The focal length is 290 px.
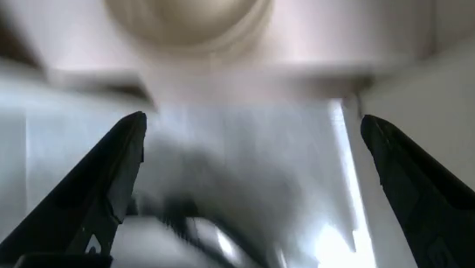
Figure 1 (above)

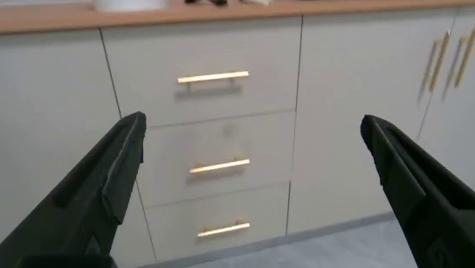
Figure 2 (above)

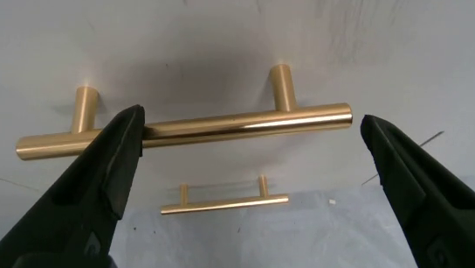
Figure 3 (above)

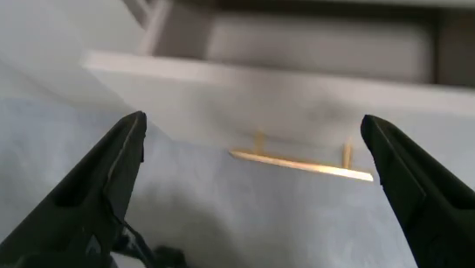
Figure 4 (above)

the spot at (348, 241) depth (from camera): 650 millimetres
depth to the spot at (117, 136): 110 millimetres
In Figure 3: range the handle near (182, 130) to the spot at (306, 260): 422 millimetres
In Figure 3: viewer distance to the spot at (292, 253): 477 millimetres
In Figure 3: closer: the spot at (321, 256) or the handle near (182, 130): the handle near (182, 130)
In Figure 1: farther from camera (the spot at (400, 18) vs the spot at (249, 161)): the spot at (249, 161)
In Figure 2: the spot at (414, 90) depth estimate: 793 millimetres
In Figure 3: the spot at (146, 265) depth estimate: 485 millimetres
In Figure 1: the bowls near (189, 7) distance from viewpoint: 276 millimetres
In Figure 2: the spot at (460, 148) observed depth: 998 millimetres
